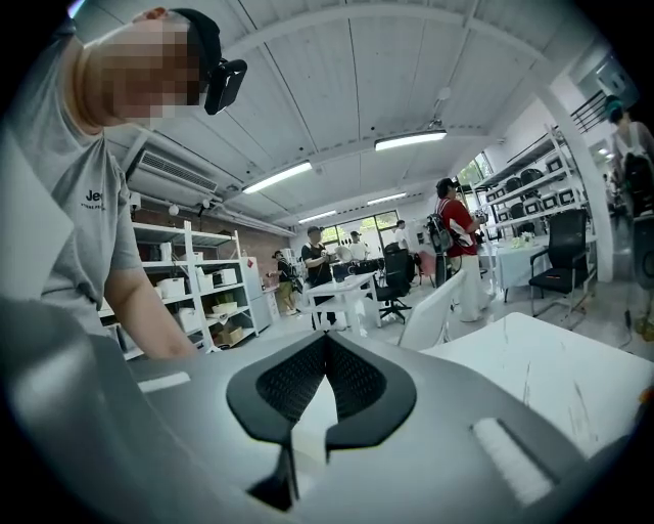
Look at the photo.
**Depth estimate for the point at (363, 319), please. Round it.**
About 2.4 m.

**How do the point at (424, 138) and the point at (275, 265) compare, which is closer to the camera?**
The point at (424, 138).

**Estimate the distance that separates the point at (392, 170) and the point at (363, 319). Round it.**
About 3.5 m.

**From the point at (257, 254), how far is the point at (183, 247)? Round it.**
About 2.2 m.

